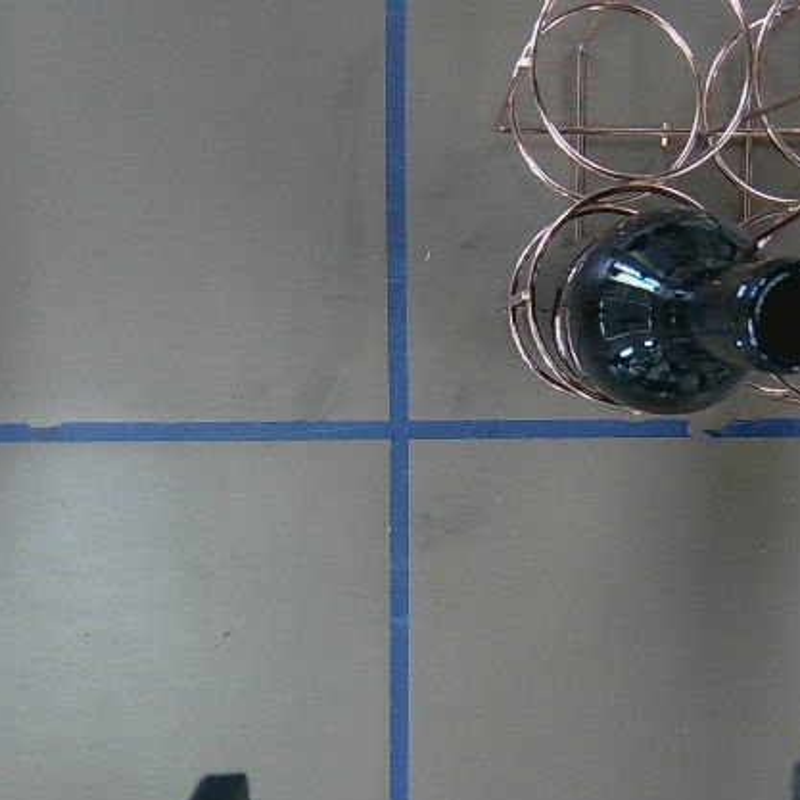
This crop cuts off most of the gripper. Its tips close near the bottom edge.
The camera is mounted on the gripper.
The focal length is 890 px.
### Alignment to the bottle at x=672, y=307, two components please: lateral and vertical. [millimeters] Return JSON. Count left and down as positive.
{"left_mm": -58, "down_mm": -95}

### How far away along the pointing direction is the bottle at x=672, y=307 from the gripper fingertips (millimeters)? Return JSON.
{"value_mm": 128}

